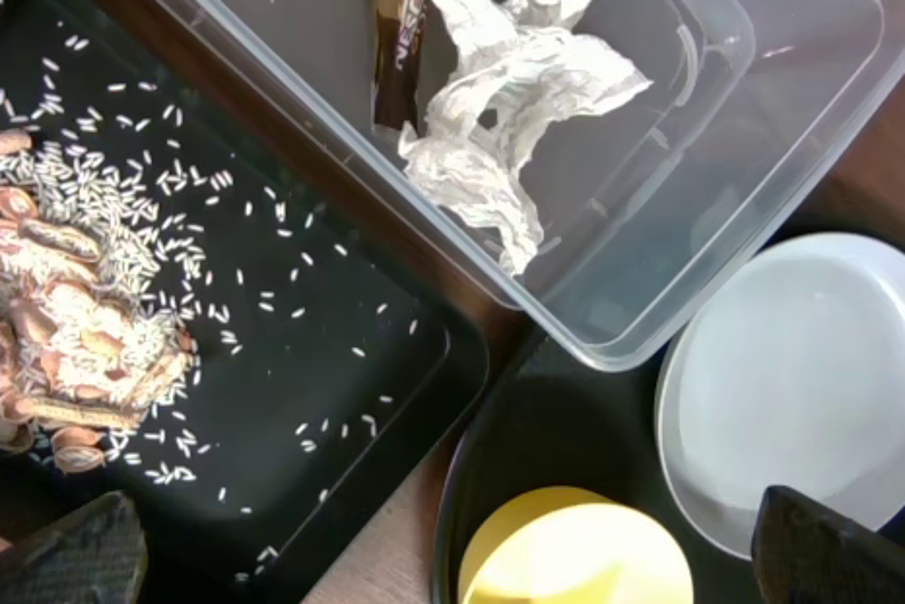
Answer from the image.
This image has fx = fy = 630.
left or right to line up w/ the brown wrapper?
Left
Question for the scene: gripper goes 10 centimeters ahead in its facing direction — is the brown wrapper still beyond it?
Yes
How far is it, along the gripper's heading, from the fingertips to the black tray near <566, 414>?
20.3 centimeters
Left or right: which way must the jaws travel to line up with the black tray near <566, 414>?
Right
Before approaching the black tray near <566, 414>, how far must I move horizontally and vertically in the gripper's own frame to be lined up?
Right 5.8 centimeters / down 12.9 centimeters
